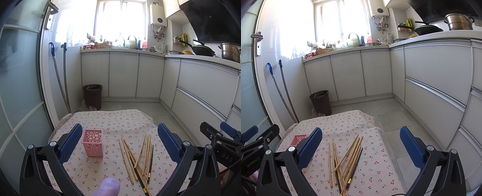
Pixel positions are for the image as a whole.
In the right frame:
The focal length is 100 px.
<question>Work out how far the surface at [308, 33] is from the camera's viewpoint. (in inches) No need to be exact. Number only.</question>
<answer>48</answer>
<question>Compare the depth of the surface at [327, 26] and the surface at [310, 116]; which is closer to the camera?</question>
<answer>surface at [310, 116]</answer>
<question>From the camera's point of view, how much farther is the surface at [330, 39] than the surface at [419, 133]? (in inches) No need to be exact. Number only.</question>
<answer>35</answer>
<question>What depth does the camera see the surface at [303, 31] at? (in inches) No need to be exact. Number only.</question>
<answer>42</answer>
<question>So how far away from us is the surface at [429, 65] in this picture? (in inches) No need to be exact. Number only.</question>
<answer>21</answer>
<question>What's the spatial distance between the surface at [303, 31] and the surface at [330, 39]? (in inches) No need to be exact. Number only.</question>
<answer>24</answer>
